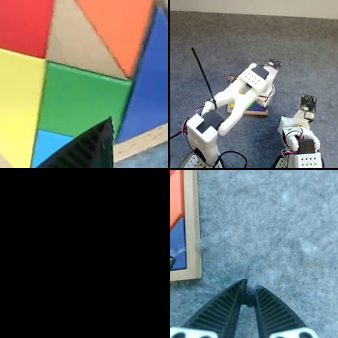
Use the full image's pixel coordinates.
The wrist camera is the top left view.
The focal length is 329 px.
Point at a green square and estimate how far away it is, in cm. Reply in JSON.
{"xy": [85, 98], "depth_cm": 14.1}
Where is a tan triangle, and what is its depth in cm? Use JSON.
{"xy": [74, 36], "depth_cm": 12.9}
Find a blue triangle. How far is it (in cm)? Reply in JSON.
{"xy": [165, 72], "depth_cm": 13.5}
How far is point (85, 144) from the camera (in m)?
0.115
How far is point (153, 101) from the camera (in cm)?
14.2
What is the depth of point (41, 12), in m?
0.125
